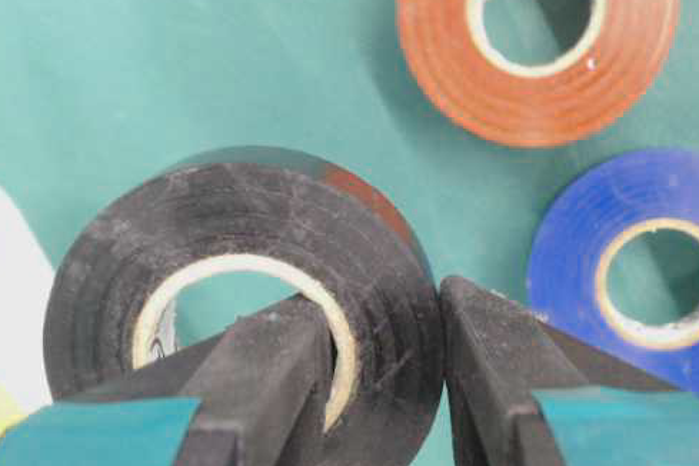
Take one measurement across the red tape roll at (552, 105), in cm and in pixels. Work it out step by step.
Actual size ≈ 7.3 cm
Edges: (400, 40), (672, 40)
Size in the image = 672 - 400 = 272 px
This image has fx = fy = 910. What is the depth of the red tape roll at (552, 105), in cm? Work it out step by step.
Distance = focal length × actual size / size in the image = 910 × 7.3 / 272 = 24.4 cm
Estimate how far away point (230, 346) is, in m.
0.119
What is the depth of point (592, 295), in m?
0.259
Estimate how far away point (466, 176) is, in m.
0.276
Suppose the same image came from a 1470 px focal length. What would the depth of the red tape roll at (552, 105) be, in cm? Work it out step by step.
Distance = focal length × actual size / size in the image = 1470 × 7.3 / 272 = 39.5 cm
